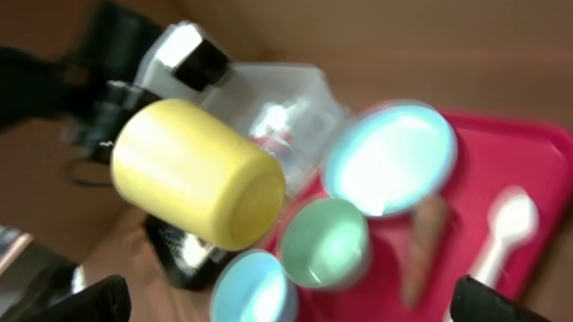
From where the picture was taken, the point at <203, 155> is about 19 centimetres away.
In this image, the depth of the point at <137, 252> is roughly 75 centimetres.
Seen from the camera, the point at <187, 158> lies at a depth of 19 centimetres.
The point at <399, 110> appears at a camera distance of 50 centimetres.
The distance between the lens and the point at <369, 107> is 58 centimetres.
